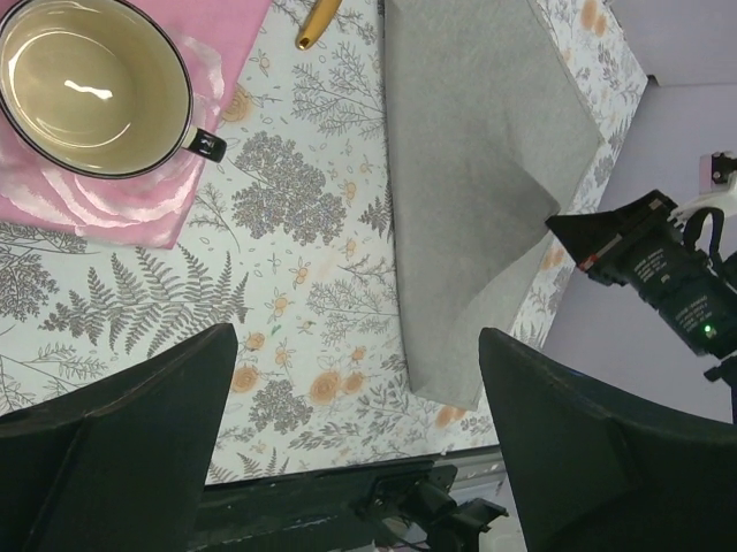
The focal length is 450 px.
approach-axis distance from the gripper tips to the pink placemat @ (127,201): 157 millimeters.
fingertip approach offset of the cream cup @ (92,86): 189 millimeters.
required lateral move for the cream cup @ (92,86): Left.
the pink placemat @ (127,201) offset left or right of the gripper: Left 160 millimeters.
